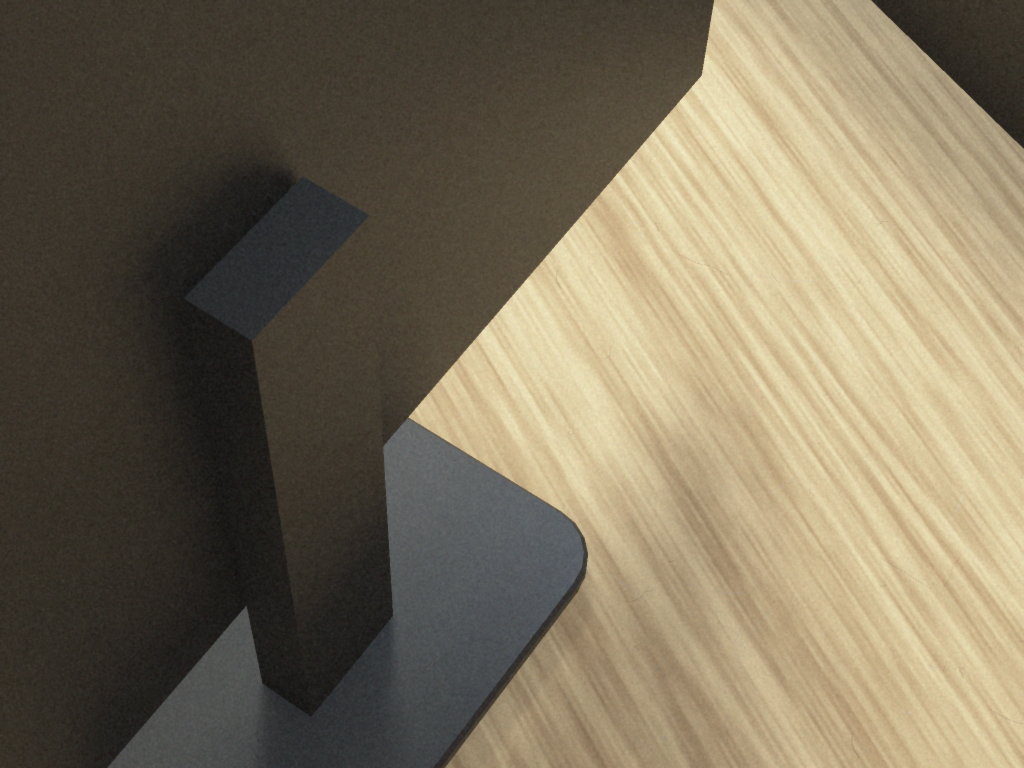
Which of these is closer to the viewer: the spot at (222, 620) or the spot at (967, 516)?
Answer: The spot at (222, 620)
How far off is the spot at (610, 764) from whoever took this picture? Round it. Say it as you would aloud.
Answer: Seventy-seven centimetres
i need the depth for the spot at (288, 275)
Round it. Say it as you would aloud.
Answer: Fifty-five centimetres
Seen from the camera, which is farther off, the spot at (357, 655) or the spot at (743, 271)?
Answer: The spot at (743, 271)
